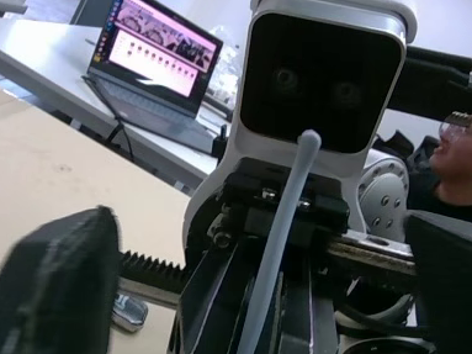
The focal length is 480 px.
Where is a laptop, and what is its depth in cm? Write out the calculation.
Position in the image: (153, 62)
Edge pixels: (98, 41), (207, 84)
Size in pixels = √((207 - 98)² + (84 - 41)²) = 117 px
True size ≈ 30.8 cm
Depth = focal length × true size / size in pixels = 480 × 30.8 / 117 = 126.4 cm
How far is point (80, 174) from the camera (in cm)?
55.8
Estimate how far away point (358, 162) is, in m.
0.15
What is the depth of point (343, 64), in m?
0.13
